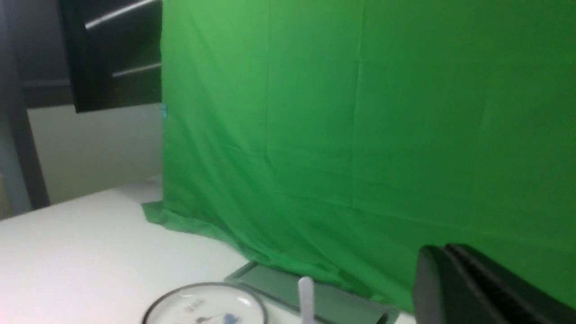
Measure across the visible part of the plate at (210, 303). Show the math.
Real size ≈ 17.2 cm
Opposite edges: (153, 303), (262, 303)
Size in pixels = 262 - 153 = 109 px
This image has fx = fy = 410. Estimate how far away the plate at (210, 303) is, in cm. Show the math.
Distance = focal length * real size / size in pixels = 410 * 17.2 / 109 = 64.7 cm
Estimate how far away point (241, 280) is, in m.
0.759
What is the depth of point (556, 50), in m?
0.518
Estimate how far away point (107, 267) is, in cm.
78.8
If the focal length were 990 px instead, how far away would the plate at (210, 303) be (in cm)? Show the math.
Distance = focal length * real size / size in pixels = 990 * 17.2 / 109 = 156.2 cm
